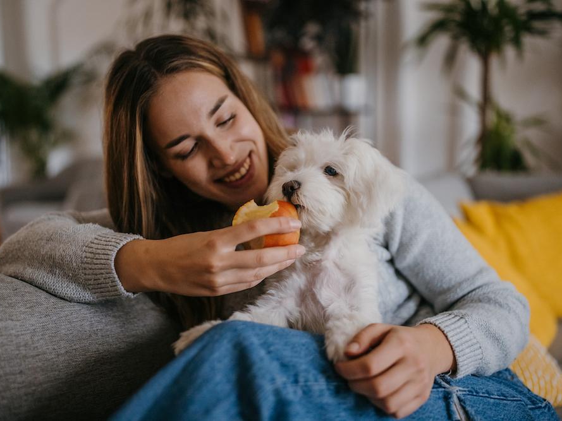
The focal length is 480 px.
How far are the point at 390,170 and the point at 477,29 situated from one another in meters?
2.58

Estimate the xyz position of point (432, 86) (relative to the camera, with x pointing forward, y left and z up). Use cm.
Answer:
(422, -132, 109)

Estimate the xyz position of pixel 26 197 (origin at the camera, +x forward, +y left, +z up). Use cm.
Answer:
(456, 245, 13)

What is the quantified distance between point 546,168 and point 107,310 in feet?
12.5

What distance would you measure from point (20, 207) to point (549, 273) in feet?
13.7

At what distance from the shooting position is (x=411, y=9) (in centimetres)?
412

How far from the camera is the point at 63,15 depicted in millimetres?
5988

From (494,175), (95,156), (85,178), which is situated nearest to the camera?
(494,175)

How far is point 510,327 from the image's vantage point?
3.54 feet

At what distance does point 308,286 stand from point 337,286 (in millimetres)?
67

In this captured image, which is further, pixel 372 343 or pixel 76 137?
pixel 76 137

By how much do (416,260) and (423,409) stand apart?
39cm

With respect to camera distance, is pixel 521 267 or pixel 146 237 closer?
pixel 146 237

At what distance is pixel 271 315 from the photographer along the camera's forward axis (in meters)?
1.05

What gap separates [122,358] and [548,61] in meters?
3.90

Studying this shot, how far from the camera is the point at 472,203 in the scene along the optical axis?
218cm

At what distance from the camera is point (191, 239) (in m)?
0.87

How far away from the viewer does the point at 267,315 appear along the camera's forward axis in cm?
104

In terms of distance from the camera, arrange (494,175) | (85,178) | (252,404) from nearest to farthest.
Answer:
1. (252,404)
2. (494,175)
3. (85,178)

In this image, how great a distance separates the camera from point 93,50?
578cm

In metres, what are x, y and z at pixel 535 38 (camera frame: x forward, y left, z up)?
(3.71, -1.94, 1.31)

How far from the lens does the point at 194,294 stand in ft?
2.93

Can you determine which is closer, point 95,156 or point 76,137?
point 95,156
